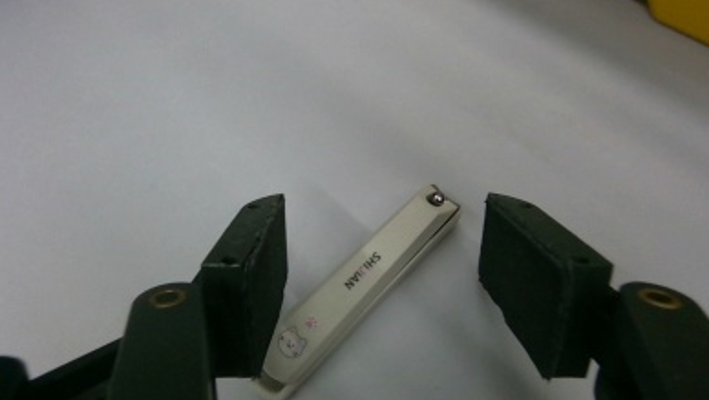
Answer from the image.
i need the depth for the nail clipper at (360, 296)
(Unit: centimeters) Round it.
10 centimeters
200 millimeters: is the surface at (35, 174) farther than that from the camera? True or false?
false
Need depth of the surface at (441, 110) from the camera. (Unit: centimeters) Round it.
14 centimeters
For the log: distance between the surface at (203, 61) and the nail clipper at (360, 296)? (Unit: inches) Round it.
4 inches
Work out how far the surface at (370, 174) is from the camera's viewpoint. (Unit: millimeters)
125 millimeters
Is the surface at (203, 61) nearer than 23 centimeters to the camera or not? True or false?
true
